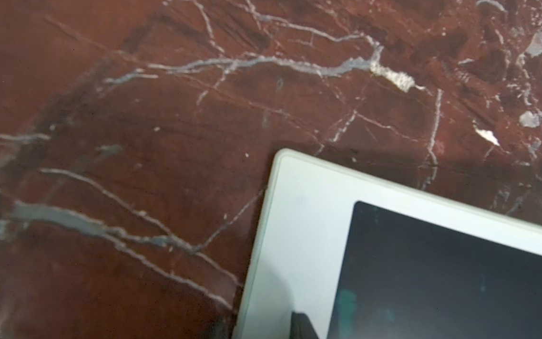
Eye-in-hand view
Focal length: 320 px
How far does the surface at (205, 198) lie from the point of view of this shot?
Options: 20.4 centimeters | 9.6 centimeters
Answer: 9.6 centimeters
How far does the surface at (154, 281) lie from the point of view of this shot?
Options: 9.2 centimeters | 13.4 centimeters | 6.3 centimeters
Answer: 9.2 centimeters
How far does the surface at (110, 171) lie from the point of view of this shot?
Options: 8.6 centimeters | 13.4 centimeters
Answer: 8.6 centimeters
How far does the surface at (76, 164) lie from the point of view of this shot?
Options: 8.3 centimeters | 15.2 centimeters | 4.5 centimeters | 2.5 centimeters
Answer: 8.3 centimeters
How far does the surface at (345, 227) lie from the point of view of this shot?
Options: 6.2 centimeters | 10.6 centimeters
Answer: 10.6 centimeters
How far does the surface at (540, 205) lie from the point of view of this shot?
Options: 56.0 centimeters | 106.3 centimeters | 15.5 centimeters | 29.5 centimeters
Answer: 15.5 centimeters
